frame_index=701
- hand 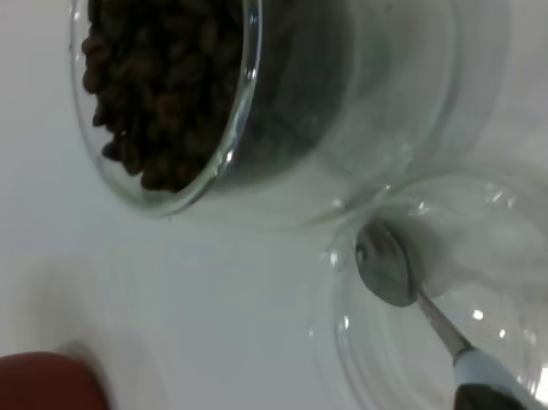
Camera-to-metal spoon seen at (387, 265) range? 22.3cm.
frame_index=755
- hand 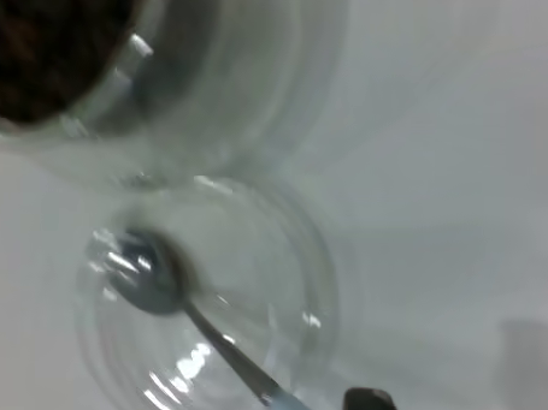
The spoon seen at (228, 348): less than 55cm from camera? Yep.
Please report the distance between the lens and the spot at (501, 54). 21.0cm.
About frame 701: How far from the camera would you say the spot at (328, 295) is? 24.7cm.
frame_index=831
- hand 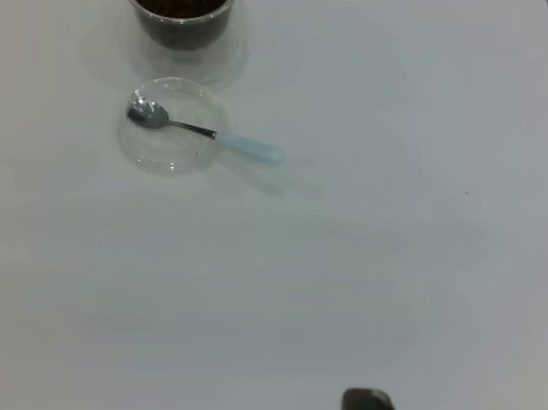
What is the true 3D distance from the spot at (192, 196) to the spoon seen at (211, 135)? 6.0cm.
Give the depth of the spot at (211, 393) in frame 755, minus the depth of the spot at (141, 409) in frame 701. -9.5cm.
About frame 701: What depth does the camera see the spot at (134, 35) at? 19.7cm.
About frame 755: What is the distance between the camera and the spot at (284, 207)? 24.0cm.
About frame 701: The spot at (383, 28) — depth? 22.4cm.
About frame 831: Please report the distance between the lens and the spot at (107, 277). 51.2cm.
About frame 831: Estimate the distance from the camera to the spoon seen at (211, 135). 58.6cm.
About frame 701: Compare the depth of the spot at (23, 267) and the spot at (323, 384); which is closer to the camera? The spot at (323, 384).
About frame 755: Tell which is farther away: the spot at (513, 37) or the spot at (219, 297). The spot at (219, 297).
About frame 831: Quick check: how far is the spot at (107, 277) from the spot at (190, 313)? 6.6cm.
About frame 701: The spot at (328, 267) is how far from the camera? 24.6cm.
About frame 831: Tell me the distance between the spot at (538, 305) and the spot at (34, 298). 35.1cm.
